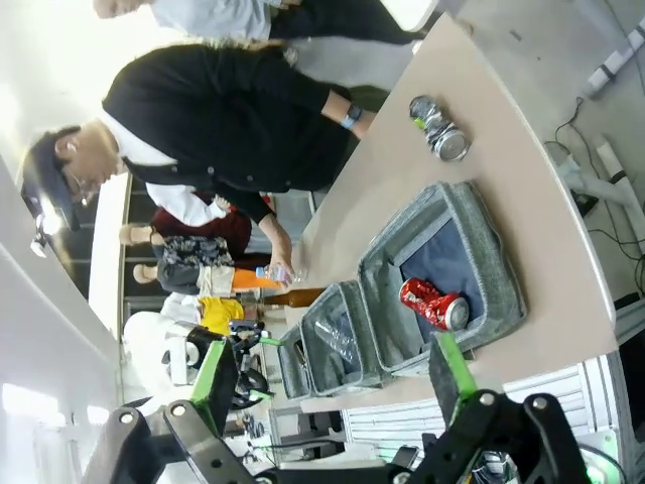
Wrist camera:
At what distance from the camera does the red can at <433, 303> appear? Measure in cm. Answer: Its depth is about 55.2 centimetres.
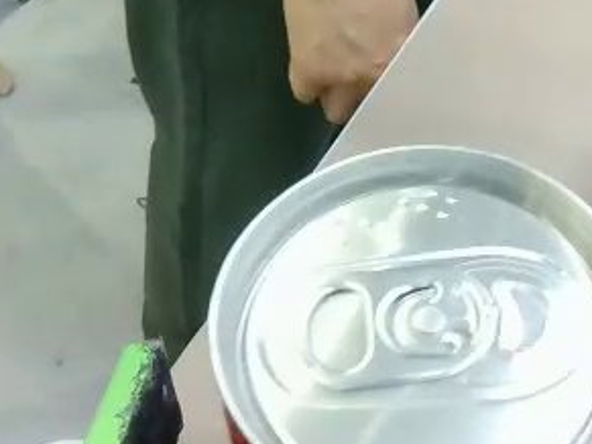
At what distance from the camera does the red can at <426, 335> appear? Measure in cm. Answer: Its depth is about 8.5 centimetres.
